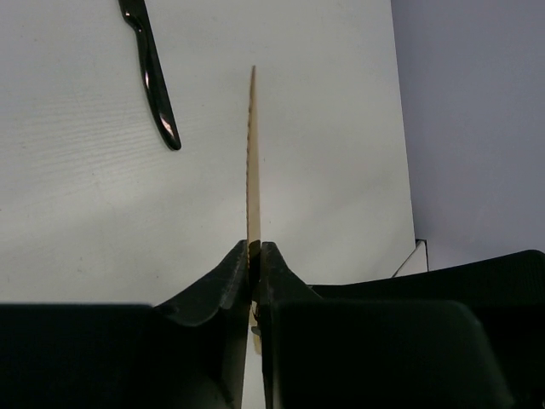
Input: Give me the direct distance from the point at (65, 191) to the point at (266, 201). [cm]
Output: 19.3
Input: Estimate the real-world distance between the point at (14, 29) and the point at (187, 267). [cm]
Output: 20.2
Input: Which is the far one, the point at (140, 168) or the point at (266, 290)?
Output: point at (140, 168)
